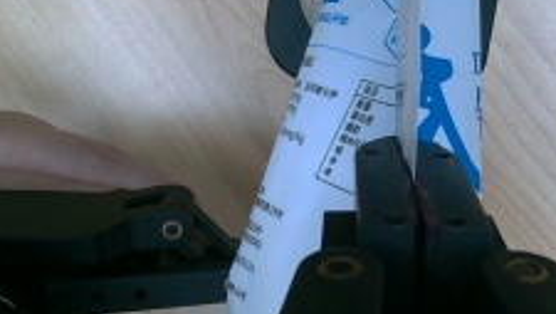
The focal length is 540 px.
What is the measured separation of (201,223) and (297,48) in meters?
0.07

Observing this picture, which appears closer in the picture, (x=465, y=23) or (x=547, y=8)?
(x=465, y=23)

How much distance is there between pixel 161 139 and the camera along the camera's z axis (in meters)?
0.27

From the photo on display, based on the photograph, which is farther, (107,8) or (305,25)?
(107,8)

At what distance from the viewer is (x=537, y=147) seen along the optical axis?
0.24 meters

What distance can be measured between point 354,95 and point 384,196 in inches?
2.13

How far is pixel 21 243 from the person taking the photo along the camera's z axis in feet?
0.43

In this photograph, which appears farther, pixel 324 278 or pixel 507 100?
pixel 507 100

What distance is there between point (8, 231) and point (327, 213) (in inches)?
3.10

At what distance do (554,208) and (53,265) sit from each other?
0.696ft

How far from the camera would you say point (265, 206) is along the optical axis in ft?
0.44

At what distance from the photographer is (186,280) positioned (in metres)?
0.14

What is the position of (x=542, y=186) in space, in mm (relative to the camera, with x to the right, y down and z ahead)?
(126, 14, 241)

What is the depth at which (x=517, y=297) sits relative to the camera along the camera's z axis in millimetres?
65

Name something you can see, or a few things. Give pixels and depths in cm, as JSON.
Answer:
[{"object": "black container", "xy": [285, 6], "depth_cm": 17.5}]

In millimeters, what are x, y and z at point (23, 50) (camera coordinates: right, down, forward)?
(-121, -51, 280)

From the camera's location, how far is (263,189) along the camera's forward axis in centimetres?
14.1

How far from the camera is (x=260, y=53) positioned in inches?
10.20
